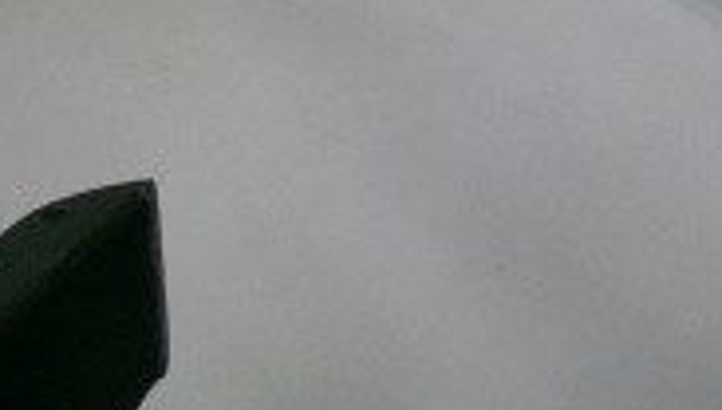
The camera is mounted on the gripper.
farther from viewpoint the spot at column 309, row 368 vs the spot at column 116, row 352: The spot at column 309, row 368
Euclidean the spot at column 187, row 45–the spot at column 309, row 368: 0.093 metres
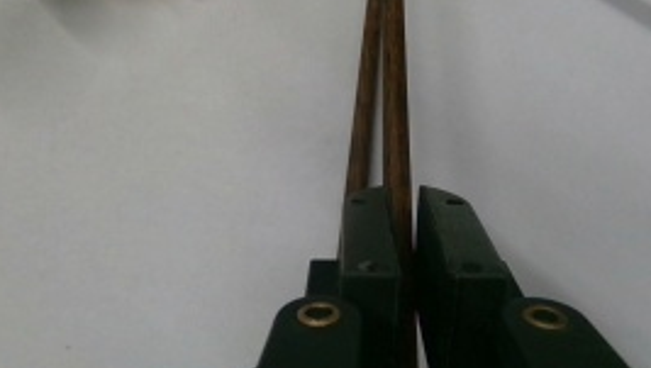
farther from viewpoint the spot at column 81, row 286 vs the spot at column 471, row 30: The spot at column 471, row 30
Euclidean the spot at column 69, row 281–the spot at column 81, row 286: 0.004 metres
